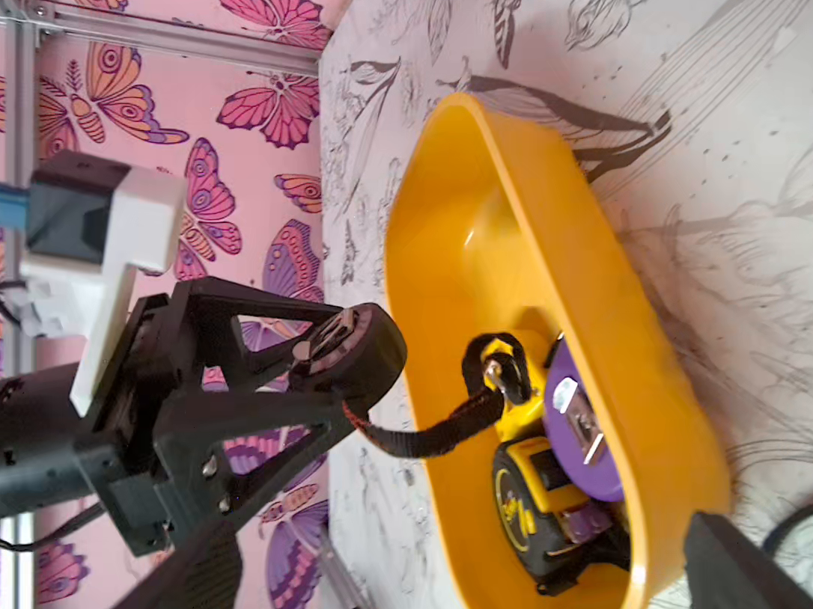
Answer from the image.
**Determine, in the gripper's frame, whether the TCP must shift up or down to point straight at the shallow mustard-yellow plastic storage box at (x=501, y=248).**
Down.

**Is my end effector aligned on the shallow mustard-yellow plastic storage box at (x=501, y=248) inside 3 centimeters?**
Nope.

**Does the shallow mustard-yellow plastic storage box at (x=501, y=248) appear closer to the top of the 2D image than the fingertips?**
Yep.

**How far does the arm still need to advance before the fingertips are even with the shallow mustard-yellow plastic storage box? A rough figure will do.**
Roughly 25 centimeters.

